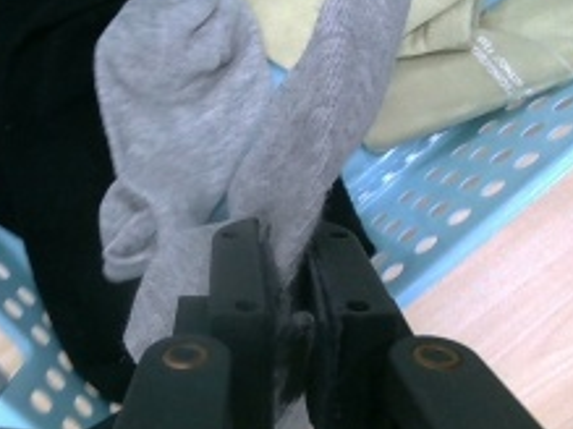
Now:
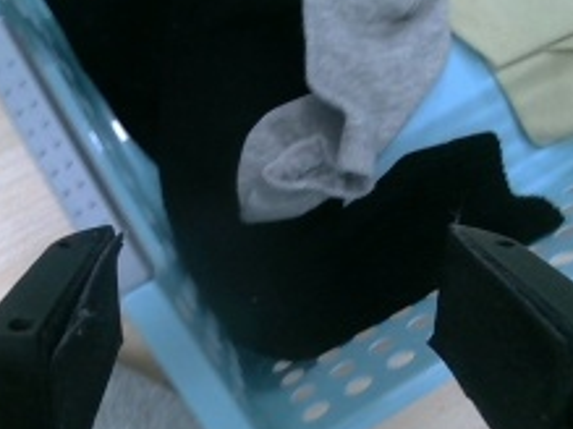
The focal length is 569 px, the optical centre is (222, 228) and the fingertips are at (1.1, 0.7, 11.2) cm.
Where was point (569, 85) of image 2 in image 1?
[395, 93]
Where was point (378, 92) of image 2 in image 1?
[196, 158]
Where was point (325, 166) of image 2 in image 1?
[154, 239]
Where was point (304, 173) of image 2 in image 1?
[140, 248]
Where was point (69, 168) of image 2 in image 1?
out of view
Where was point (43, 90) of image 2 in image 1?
out of view
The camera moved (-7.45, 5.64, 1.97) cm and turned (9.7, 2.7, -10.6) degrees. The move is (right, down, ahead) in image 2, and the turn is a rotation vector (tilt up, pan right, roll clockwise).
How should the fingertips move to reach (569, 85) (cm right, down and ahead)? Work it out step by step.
In image 1: (395, 93)
Lens distortion: small
Without the rotation = (395, 93) rotated by (-9.7, -2.7, 10.6) degrees = (375, 223)
Shift in x = 375 - 569 = -194 px
Pixels from centre = 375 - 222 = 153 px
Depth = (focal length * move right - pixels from centre * move ahead) / shift = (569 * (-7.45) - 153 * 1.97) / (-194) = (-4239.05 - 301.41) / (-194) = -4540.46 / (-194) = 23.4 cm
Right of the camera ≈ 14.4 cm
Down from the camera ≈ -6.0 cm
From the fingertips = (right, down, depth) - fingertips = (14.4, -6.0, 23.4) - (1.1, 0.7, 11.2) = (13.3, -6.7, 12.2) cm
Is that point where the fingertips would close? no
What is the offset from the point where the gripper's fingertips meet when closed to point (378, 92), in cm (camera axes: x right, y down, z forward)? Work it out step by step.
In image 1: (196, 158)
Lens distortion: small
Without the rotation = (196, 158) rotated by (-9.7, -2.7, 10.6) degrees = (174, 248)
Shift in x = 174 - 378 = -204 px
Pixels from centre = 174 - 222 = -48 px
Depth = (focal length * move right - pixels from centre * move ahead) / shift = (569 * (-7.45) - (-48) * 1.97) / (-204) = (-4239.05 - (-94.56)) / (-204) = -4144.49 / (-204) = 20.3 cm
Right of the camera = (x - centre x) * depth / focal length = (378 - 222) * 20.3 / 569 = 5.6 cm
Down from the camera = (y - centre y) * depth / focal length = (92 - 228) * 20.3 / 569 = -4.9 cm
From the fingertips = (right, down, depth) - fingertips = (5.6, -4.9, 20.3) - (1.1, 0.7, 11.2) = (4.5, -5.6, 9.1) cm
Is that point where the fingertips would close? no
